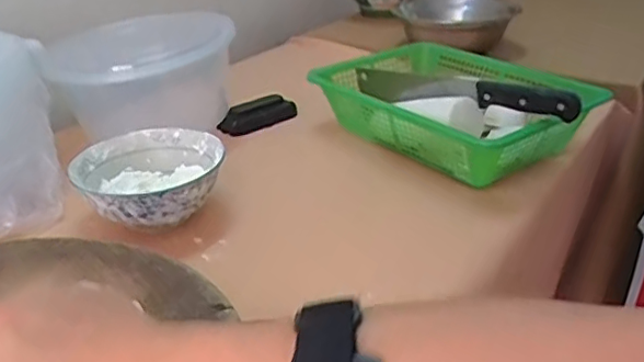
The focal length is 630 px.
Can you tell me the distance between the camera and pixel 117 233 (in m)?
0.627

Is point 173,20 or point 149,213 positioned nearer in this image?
point 149,213

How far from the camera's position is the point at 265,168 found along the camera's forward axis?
0.814 m

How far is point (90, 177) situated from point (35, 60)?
15.5 centimetres

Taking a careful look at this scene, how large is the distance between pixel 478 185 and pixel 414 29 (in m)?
0.447

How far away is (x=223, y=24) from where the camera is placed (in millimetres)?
798

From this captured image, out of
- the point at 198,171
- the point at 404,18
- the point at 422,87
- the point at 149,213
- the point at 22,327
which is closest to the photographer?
the point at 22,327

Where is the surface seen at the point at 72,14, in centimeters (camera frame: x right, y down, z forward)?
(-38.1, -25.4, 96.4)

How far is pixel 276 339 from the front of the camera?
25.2cm

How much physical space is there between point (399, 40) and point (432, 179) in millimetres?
499

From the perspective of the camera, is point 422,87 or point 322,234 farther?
point 322,234

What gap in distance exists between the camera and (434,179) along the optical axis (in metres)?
0.688

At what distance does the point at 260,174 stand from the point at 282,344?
1.919 ft

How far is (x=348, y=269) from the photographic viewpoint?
869mm

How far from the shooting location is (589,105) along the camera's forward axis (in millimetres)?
703

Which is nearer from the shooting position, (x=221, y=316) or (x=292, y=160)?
(x=221, y=316)

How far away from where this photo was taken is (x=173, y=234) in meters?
0.607

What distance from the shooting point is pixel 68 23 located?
0.972 m

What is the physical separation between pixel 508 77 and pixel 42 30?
67.6 cm

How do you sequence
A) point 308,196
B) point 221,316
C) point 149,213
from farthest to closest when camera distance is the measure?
point 308,196, point 149,213, point 221,316

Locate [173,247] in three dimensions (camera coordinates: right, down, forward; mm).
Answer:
(-140, 63, 596)

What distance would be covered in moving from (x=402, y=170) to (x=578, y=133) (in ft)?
0.735

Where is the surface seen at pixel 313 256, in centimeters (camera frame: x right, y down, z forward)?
(-1.2, 10.5, 88.5)
